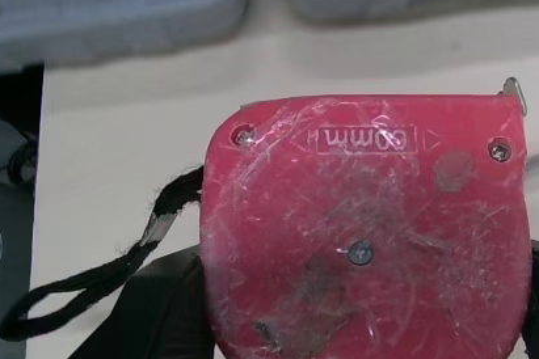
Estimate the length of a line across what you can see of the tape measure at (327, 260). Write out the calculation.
True span ≈ 5.5 cm
Edges: (203, 266), (529, 251)
Span in pixels = √((529 - 203)² + (266 - 251)²) = 326 px
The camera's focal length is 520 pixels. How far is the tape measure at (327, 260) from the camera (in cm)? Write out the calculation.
Depth = focal length · true span / span in pixels = 520 · 5.5 / 326 = 8.8 cm
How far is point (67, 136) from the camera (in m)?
0.183
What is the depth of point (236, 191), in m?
0.089
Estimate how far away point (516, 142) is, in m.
0.090
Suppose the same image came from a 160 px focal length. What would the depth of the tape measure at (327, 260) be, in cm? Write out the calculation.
Depth = focal length · true span / span in pixels = 160 · 5.5 / 326 = 2.7 cm
